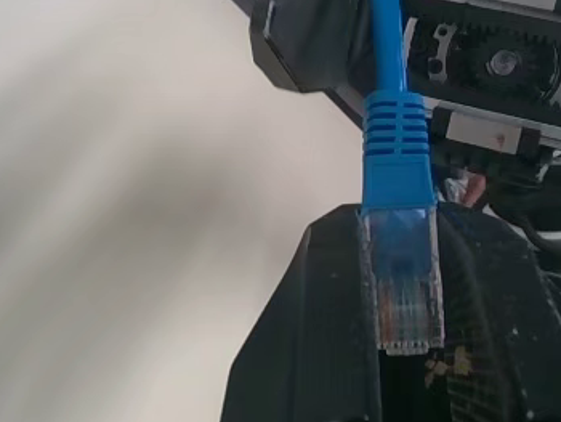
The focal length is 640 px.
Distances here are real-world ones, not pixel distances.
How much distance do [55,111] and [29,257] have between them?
0.10 meters

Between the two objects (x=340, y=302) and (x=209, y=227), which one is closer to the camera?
(x=340, y=302)

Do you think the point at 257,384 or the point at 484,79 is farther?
the point at 484,79

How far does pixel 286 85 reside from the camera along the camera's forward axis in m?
0.16

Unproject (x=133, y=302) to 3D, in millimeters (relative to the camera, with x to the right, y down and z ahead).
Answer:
(-70, 44, 320)

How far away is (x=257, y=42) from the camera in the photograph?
14.5 cm

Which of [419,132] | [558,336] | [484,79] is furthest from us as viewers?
[484,79]

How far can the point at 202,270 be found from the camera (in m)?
0.37

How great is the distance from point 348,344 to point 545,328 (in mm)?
21

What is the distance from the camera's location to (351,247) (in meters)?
0.08

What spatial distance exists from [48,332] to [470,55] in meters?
0.21

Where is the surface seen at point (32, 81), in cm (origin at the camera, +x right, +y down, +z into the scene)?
(-13.7, -7.3, 36.2)

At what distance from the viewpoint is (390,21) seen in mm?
130

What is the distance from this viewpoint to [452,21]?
15.7cm

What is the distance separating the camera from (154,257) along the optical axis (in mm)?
351

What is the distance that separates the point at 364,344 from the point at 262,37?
9.4 cm

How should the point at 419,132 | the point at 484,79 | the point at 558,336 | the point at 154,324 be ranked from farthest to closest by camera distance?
the point at 154,324 → the point at 484,79 → the point at 419,132 → the point at 558,336

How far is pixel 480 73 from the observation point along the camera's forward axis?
6.22 inches

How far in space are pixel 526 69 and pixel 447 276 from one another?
9.0cm

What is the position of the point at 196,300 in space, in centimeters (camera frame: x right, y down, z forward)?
(-4.5, 4.8, 35.4)

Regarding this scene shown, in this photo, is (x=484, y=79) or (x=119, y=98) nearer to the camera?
(x=484, y=79)

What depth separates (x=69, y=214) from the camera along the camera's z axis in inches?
12.76
